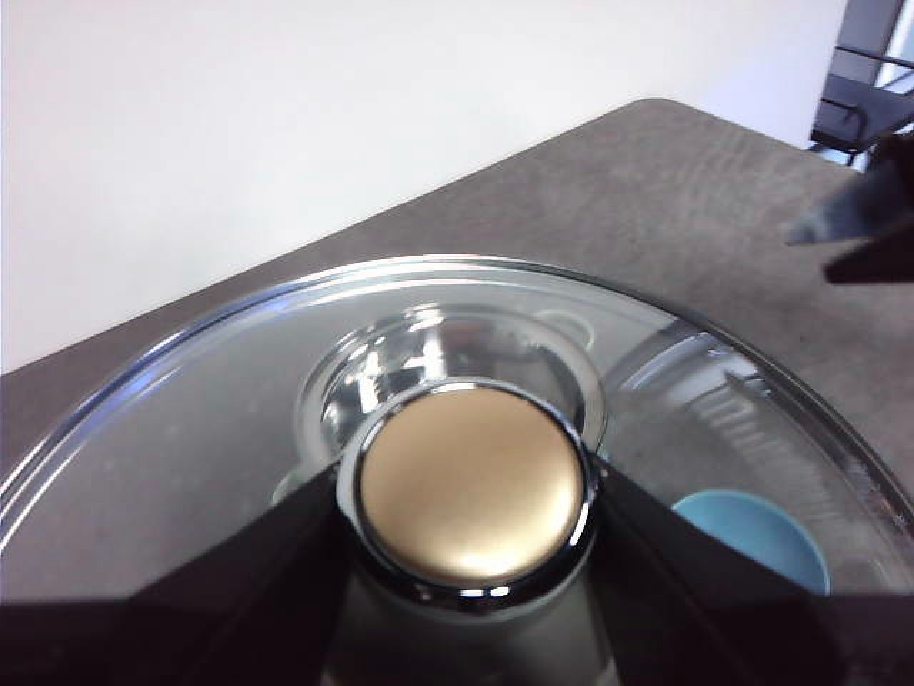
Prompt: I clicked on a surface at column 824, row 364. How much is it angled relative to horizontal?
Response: about 0 degrees

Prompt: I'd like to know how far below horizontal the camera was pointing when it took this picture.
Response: about 44 degrees

